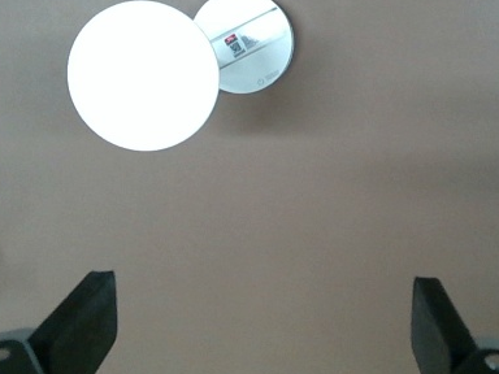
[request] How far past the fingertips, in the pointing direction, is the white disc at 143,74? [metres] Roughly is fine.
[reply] 0.24 metres
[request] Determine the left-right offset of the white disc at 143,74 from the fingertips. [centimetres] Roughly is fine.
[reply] Left by 11 centimetres
